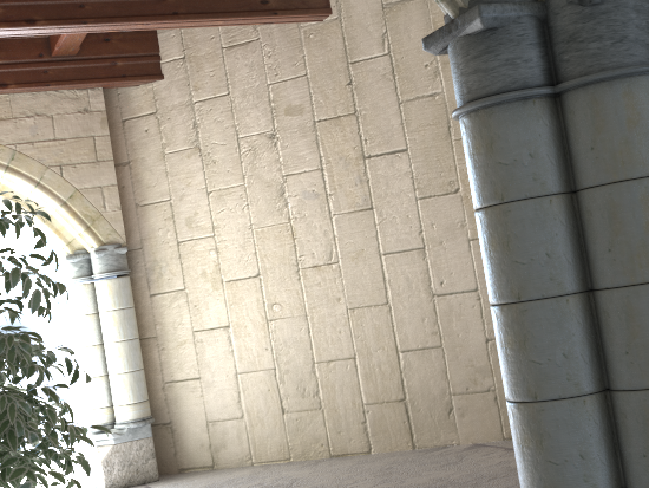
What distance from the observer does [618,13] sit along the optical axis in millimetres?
2336

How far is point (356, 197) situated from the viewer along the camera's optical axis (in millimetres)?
7309

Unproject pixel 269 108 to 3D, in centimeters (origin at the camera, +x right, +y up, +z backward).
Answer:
(-39, 98, -754)

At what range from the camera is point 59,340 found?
9307 millimetres

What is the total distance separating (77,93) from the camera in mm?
7727

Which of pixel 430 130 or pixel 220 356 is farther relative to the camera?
pixel 220 356

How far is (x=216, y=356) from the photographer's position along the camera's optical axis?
773 cm

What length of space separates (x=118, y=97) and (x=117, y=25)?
1762 mm

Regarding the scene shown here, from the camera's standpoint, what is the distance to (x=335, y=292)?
24.2ft

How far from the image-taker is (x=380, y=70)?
7.24 metres

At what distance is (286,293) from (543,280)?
519 cm

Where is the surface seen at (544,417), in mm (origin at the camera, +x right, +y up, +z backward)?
(505, -398, -2394)

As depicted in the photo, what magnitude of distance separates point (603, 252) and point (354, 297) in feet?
16.4

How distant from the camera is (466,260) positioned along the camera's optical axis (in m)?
7.03

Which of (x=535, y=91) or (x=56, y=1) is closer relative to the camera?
(x=535, y=91)

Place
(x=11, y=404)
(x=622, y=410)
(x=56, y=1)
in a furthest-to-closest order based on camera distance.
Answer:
1. (x=56, y=1)
2. (x=11, y=404)
3. (x=622, y=410)

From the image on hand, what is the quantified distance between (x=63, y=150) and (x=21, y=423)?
490cm

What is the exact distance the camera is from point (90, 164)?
771cm

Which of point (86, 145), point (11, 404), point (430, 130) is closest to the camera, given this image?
point (11, 404)

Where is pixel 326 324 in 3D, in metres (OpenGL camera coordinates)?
(0.01, -0.57, -7.40)

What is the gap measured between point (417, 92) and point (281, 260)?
1.53 m

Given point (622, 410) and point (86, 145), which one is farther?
point (86, 145)

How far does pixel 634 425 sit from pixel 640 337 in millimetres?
201
